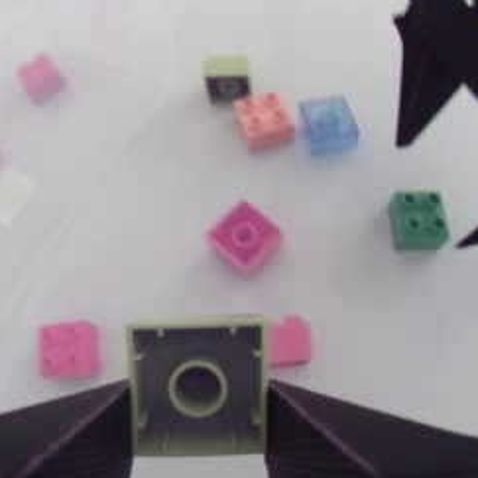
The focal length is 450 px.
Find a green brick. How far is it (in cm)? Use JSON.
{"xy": [416, 209], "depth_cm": 23.7}
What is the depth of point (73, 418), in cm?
7.0
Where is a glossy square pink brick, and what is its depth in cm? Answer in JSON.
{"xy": [244, 237], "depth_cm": 25.3}
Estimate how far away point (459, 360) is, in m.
0.225
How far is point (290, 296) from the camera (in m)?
0.253
